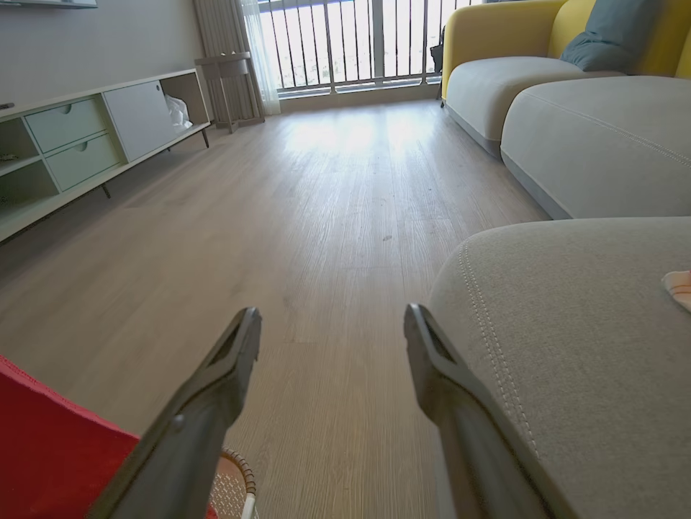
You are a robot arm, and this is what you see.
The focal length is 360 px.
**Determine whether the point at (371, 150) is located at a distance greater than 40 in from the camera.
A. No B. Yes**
B

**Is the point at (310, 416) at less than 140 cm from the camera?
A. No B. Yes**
B

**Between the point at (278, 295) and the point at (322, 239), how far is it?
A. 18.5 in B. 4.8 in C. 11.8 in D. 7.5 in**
C

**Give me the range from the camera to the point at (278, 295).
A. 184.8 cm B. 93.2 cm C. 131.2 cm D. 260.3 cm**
B

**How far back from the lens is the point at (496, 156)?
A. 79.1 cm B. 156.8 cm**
B

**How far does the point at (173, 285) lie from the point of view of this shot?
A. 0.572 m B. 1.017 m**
B

